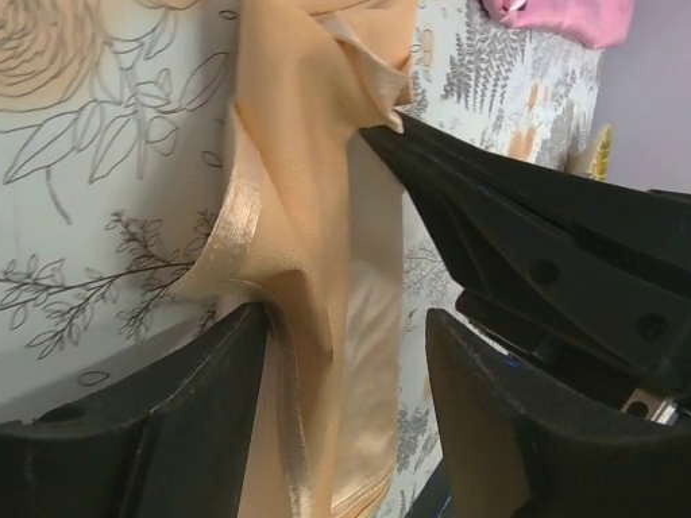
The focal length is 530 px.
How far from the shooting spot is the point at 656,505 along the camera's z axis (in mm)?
43

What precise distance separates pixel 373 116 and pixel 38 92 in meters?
0.098

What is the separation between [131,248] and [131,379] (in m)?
0.046

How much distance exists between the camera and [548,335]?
7.15 inches

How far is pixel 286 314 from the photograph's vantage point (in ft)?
0.525

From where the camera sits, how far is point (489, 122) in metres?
0.334

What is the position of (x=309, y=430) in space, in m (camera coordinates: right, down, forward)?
(-0.012, 0.059, 0.183)

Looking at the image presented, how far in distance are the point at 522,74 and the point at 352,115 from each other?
25.2 cm

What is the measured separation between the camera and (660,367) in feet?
0.440

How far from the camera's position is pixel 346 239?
0.636 feet

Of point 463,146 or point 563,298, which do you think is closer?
point 563,298

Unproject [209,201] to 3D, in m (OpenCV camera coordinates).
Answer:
(-0.037, -0.016, 0.146)

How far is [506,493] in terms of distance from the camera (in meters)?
0.071

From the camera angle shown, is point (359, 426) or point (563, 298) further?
point (359, 426)

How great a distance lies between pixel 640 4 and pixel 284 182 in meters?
0.703

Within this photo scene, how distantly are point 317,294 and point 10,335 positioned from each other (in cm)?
8.1

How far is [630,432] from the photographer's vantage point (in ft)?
0.210

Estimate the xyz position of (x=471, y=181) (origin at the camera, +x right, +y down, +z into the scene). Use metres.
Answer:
(0.041, -0.025, 0.173)

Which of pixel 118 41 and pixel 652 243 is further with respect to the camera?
pixel 652 243

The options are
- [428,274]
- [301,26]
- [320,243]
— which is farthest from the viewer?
[428,274]

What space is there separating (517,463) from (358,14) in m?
0.133

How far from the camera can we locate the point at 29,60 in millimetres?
97

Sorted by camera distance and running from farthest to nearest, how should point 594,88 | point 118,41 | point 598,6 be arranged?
point 594,88 > point 598,6 > point 118,41
